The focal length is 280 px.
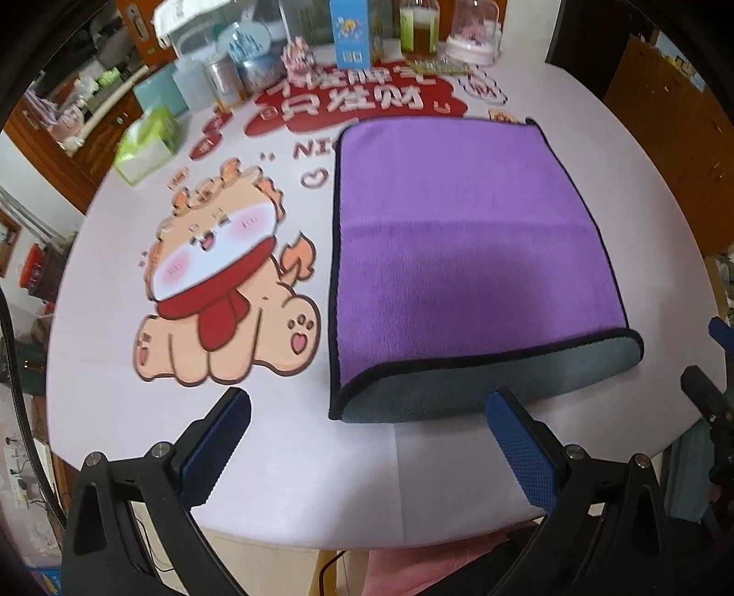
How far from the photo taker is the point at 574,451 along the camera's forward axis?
6.2cm

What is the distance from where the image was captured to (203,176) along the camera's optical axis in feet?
0.971

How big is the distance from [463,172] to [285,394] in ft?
0.897

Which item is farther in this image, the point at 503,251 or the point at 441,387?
the point at 503,251

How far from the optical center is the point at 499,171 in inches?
10.23

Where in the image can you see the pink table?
(92, 321)

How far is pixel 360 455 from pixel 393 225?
191 mm

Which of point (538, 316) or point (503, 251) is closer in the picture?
point (538, 316)

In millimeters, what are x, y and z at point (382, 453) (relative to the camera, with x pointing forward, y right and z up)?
(186, 13, -103)

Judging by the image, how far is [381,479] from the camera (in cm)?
18.0

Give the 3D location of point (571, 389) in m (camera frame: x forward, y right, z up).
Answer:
(0.184, 0.173, -0.066)

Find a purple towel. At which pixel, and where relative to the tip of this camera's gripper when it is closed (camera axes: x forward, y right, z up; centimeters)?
(467, 247), offset (10.0, 8.9, 9.0)

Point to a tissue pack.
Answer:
[144, 146]

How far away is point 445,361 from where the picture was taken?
0.637 ft

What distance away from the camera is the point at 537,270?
220 mm

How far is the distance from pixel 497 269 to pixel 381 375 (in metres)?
0.134

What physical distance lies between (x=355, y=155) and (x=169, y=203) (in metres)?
0.250

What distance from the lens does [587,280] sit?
0.701ft

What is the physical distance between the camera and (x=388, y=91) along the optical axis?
33.4 centimetres

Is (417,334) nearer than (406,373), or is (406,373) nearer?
(406,373)
